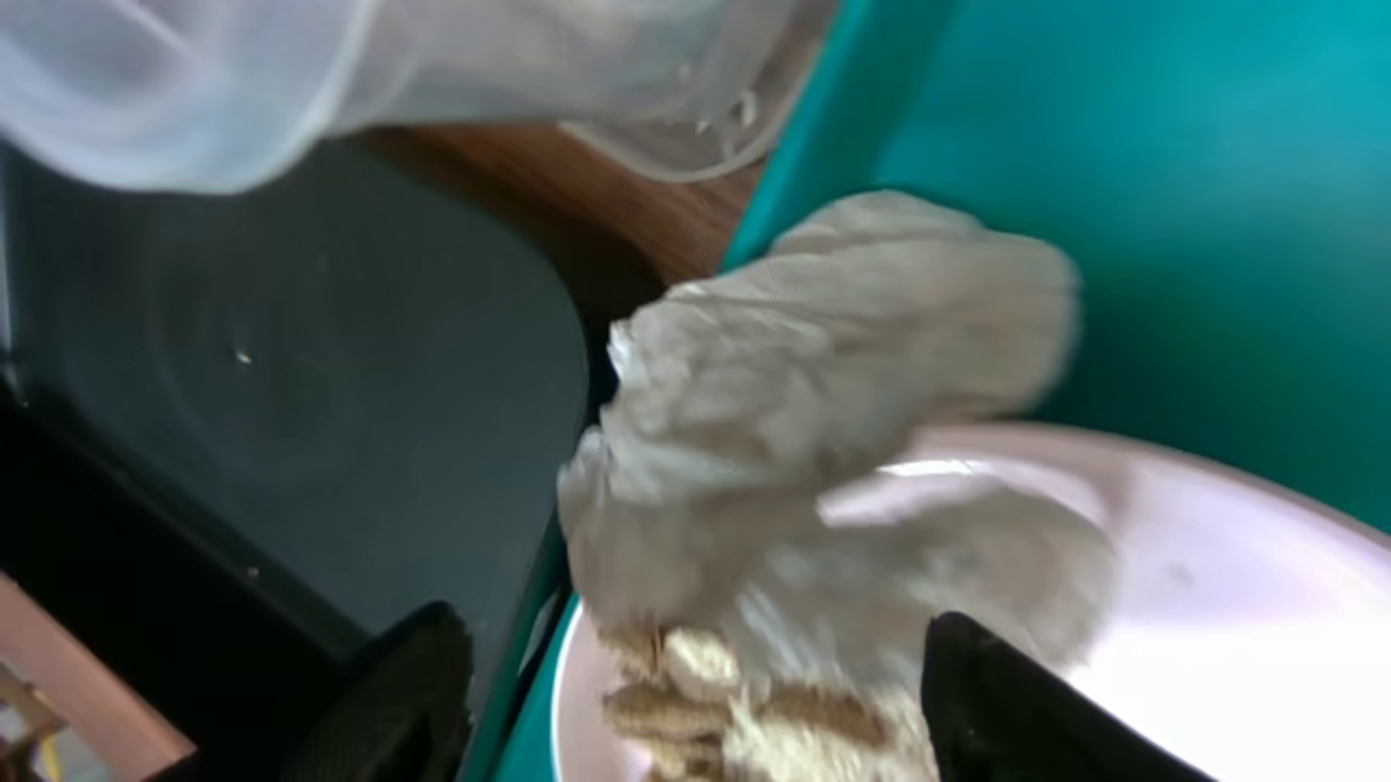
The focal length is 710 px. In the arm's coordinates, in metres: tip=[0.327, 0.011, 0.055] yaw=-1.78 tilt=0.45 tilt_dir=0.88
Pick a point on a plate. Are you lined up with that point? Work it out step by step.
Plate: pixel (1239, 663)
Spot straight below the gripper: (803, 494)
Gap right in the image ≈ 0.075 m
Gap up in the image ≈ -0.012 m
Image right, in the arm's axes = (cos(yaw), sin(yaw)) = (cos(-1.78), sin(-1.78)) = (-0.208, -0.978)
Image up, in the arm's axes = (-sin(yaw), cos(yaw)) = (0.978, -0.208)
Move = gap right × image right + gap up × image up = 0.075 × (-0.208, -0.978) + (-0.012) × (0.978, -0.208) = (-0.027, -0.071) m
New position = tip + move = (0.327, 0.011) + (-0.027, -0.071) = (0.300, -0.060) m
Length of the move = √((-0.027)² + (-0.071)²) = 0.076 m
Lined up (within 0.02 m)? 0.076 ≥ 0.02, so no
